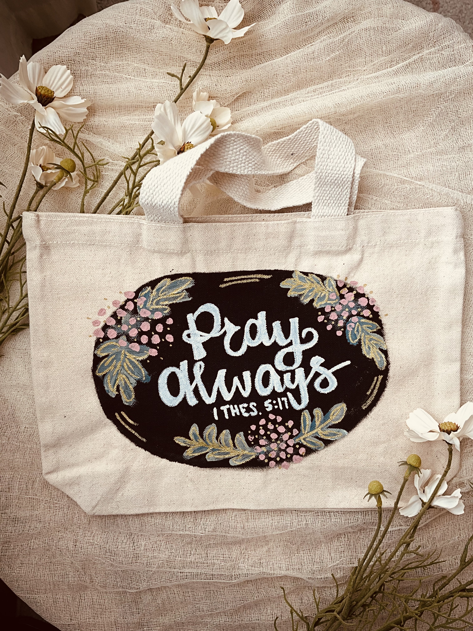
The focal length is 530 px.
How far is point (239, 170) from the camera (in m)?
0.345
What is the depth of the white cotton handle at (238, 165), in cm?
36.9
